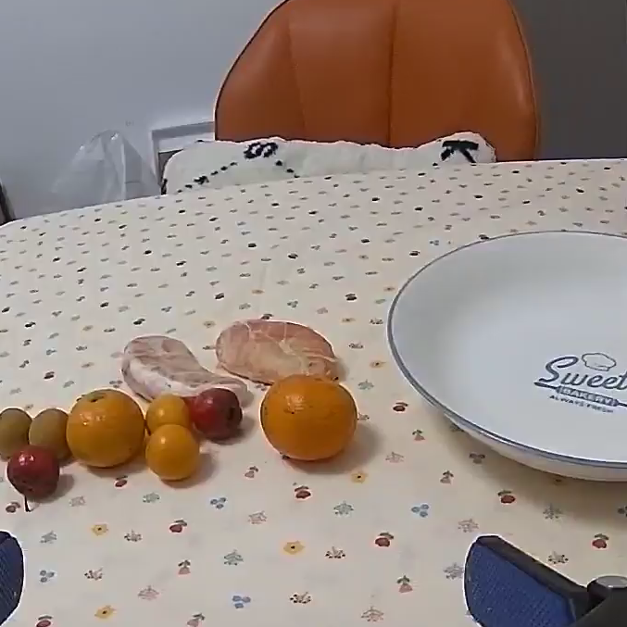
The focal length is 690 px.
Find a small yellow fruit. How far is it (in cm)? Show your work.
Pixel: (171, 454)
Edges: (172, 424), (172, 482)
Apparent size = 482 − 424 = 58 px
Real size ≈ 2.6 cm
Depth = focal length × real size / apparent size = 690 × 2.6 / 58 = 30.9 cm
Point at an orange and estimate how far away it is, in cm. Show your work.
Pixel: (310, 416)
Edges: (260, 413), (354, 424)
Apparent size = √((354 − 260)² + (424 − 413)²) = 95 px
Real size ≈ 4.2 cm
Depth = focal length × real size / apparent size = 690 × 4.2 / 95 = 30.5 cm
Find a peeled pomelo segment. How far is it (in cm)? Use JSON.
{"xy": [156, 361], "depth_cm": 37.6}
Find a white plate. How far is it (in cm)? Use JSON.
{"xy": [603, 357], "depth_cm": 32.7}
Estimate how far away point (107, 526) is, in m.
0.30
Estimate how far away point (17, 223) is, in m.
0.69
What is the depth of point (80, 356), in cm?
43.5
